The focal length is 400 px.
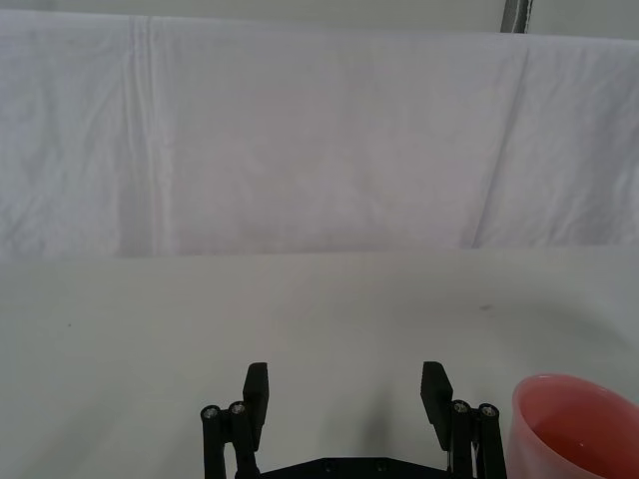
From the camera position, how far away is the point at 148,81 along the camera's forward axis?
1.654ft

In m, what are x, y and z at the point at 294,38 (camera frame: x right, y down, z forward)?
(-0.037, -0.256, 0.501)

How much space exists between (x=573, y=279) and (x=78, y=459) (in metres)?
0.589

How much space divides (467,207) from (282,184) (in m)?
0.310

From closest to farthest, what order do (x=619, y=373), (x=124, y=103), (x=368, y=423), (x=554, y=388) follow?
(x=554, y=388) < (x=368, y=423) < (x=619, y=373) < (x=124, y=103)

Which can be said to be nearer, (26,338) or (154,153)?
(26,338)

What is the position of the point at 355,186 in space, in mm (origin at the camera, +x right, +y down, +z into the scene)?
(51, -83, 613)

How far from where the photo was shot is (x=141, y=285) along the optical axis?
1.638 ft

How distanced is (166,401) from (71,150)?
38.5cm

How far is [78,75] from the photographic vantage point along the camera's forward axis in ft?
1.607

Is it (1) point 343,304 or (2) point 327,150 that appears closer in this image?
(1) point 343,304

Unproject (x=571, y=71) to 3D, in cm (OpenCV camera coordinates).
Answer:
(36.4, -24.7, 57.4)

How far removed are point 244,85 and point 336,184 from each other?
0.193 meters

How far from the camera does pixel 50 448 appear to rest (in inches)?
11.51

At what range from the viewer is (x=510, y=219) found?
0.682 m

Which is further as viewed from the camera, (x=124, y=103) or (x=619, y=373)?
(x=124, y=103)

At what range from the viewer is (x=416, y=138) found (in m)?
0.589

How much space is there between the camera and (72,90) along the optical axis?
1.629 feet

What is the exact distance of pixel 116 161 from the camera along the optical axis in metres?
0.545

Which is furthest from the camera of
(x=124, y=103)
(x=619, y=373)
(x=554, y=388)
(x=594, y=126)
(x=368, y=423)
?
(x=594, y=126)

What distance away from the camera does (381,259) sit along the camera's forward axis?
1.898 feet

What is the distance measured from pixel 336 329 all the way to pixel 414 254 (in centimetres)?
22.0

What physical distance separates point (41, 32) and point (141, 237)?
28.4cm
